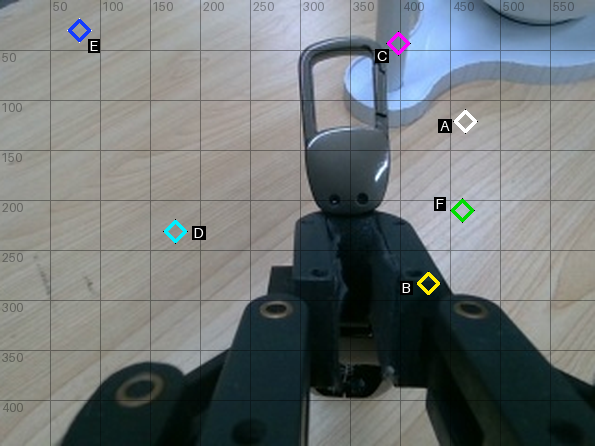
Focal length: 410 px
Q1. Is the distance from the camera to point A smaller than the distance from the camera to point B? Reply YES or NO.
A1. NO.

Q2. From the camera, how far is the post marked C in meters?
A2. I'd say 0.233 metres.

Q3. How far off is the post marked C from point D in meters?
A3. I'd say 0.171 metres.

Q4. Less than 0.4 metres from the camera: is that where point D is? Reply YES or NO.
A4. YES.

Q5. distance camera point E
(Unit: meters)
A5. About 0.341 metres from the camera.

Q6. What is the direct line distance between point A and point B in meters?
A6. 0.217 metres

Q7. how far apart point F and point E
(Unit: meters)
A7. 0.336 metres or so.

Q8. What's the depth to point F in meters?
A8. Somewhere near 0.230 metres.

